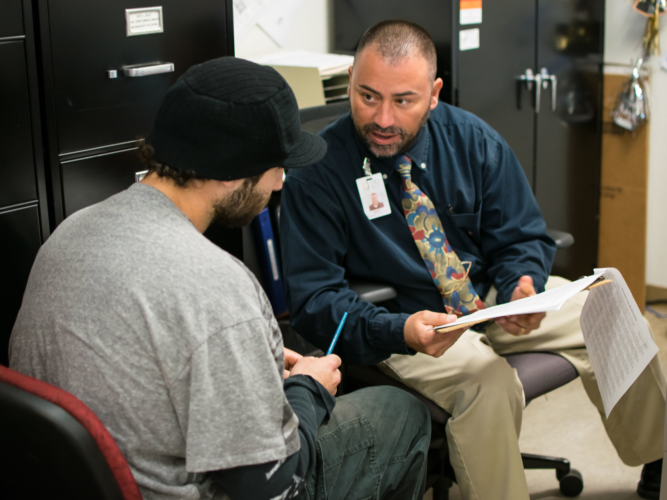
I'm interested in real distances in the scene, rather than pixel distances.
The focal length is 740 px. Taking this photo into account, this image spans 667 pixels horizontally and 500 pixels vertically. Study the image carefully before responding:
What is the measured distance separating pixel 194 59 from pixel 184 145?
89 cm

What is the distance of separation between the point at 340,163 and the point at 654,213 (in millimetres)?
2122

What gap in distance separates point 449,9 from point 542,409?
55.5 inches

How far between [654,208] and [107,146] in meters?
2.55

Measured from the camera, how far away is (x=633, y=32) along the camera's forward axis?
125 inches

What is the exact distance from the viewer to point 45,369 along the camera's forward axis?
3.44 feet

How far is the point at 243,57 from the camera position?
105 inches

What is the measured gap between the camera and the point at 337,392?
2.14m

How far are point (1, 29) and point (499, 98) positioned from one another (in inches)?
71.5

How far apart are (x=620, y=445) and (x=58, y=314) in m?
1.42

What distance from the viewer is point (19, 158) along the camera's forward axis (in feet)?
5.31

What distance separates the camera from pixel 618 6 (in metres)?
3.19

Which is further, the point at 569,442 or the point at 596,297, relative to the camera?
the point at 569,442

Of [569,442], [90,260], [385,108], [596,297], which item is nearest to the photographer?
[90,260]

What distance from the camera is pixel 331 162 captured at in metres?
1.80

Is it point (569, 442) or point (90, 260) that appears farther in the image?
point (569, 442)

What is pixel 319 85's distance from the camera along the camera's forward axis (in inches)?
94.8

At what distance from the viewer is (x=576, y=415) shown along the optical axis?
2518mm

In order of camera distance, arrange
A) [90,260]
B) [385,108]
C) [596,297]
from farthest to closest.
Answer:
[385,108], [596,297], [90,260]

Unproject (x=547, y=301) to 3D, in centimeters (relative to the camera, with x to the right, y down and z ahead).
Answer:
(37, 9, 128)

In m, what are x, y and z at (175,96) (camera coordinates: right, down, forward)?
(-0.24, -0.23, 1.12)

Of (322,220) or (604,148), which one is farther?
(604,148)

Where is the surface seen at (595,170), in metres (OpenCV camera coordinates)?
(1.17, -0.36, 3.32)
